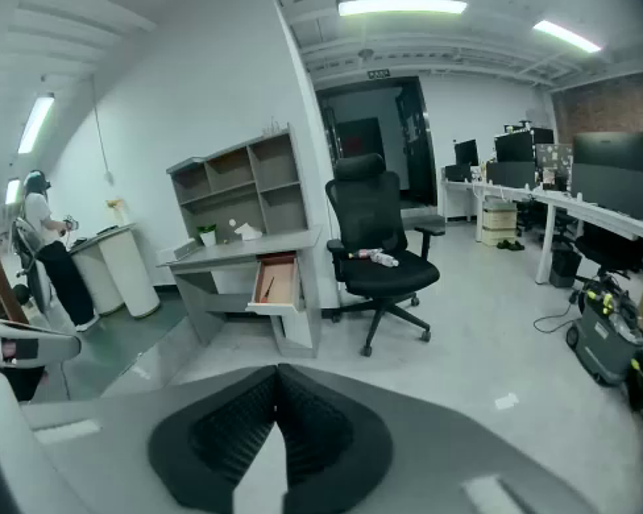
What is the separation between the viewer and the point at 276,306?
2.711 feet

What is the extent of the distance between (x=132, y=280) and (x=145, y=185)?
0.860 metres

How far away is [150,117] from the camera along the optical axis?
108.8 cm

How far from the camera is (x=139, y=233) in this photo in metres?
1.468

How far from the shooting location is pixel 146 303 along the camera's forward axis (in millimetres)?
1281

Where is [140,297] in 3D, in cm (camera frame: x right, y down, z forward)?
(-151.6, 33.7, 123.9)

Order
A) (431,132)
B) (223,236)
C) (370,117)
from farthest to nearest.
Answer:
(370,117) → (431,132) → (223,236)

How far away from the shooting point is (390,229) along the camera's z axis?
148.4cm

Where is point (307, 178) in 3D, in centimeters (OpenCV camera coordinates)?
(-7.6, -49.0, 120.9)

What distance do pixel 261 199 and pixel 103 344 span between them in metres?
1.589

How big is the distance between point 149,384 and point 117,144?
2.162m

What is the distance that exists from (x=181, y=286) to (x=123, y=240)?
2.400 feet

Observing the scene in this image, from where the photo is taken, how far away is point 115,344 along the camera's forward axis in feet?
2.813

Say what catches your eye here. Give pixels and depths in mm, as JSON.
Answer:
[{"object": "screwdriver", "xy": [269, 284], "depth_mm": 980}]

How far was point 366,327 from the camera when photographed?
1.441 m

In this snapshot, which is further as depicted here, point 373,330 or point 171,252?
point 373,330

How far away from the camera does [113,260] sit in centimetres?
107.5

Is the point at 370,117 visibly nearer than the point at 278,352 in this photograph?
No
